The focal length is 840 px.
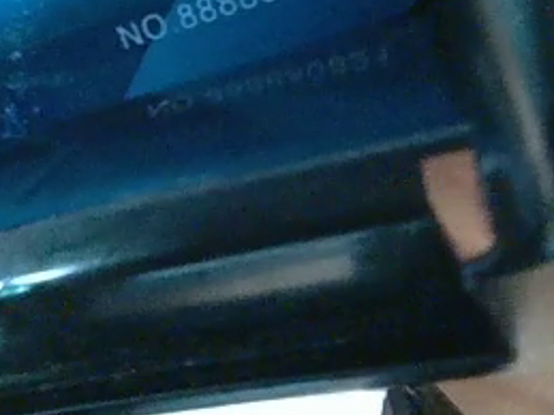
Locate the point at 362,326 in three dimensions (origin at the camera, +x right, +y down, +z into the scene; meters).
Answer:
(0.007, 0.010, 0.071)

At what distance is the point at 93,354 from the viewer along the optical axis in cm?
7.3

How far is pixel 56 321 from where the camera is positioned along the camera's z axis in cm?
6.8

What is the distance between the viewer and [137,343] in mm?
72

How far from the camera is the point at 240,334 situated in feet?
0.233

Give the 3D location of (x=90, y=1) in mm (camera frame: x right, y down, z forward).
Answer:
(-16, -18, 72)

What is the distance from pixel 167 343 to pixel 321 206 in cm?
2.1

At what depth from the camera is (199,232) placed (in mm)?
62

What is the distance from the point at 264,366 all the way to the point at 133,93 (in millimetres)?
27

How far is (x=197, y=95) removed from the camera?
7.2 centimetres

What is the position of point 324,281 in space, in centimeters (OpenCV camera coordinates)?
(0.4, 0.5, 6.5)

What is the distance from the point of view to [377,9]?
0.069 metres

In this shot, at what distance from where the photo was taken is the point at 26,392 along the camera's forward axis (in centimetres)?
7.8

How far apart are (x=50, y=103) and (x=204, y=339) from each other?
0.085ft

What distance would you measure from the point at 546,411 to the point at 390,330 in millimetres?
34

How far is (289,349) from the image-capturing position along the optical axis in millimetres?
73
